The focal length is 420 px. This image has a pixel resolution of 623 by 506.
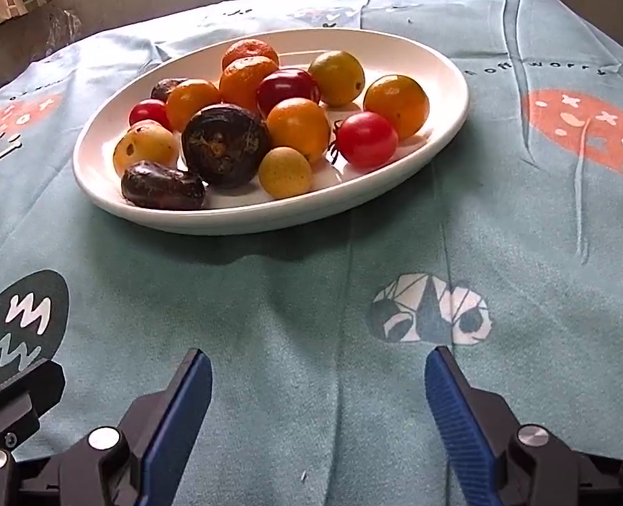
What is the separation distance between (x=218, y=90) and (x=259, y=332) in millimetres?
178

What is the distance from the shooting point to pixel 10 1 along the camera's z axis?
2.545ft

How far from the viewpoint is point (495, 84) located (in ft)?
0.868

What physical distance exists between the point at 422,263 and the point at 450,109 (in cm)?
10.3

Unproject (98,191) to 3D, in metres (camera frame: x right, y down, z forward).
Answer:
(-0.112, -0.032, 0.196)

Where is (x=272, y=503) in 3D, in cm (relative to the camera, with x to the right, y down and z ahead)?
(-1.3, 7.9, 11.4)

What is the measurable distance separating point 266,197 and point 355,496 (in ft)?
0.489

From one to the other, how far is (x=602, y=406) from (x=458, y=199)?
4.59 inches

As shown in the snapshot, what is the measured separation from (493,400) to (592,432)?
2.22 inches

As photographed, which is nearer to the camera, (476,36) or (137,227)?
(137,227)

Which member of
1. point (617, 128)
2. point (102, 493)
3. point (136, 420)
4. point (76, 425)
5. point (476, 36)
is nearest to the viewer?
point (102, 493)

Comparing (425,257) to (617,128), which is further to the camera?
(617,128)

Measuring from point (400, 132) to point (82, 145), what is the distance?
0.198m

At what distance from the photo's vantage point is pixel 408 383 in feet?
0.444

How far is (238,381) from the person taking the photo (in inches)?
5.81

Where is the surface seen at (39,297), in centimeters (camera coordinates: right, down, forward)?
(-14.8, 2.4, 19.1)

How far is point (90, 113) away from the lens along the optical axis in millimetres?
340

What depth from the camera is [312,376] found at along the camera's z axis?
0.473 ft

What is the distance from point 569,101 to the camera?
23.8 cm

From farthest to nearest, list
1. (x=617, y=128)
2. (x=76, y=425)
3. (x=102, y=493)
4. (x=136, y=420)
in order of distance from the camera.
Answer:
(x=617, y=128) > (x=76, y=425) > (x=136, y=420) > (x=102, y=493)

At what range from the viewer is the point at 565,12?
15.30 inches

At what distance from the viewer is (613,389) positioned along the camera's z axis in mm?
111

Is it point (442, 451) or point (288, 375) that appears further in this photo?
point (288, 375)
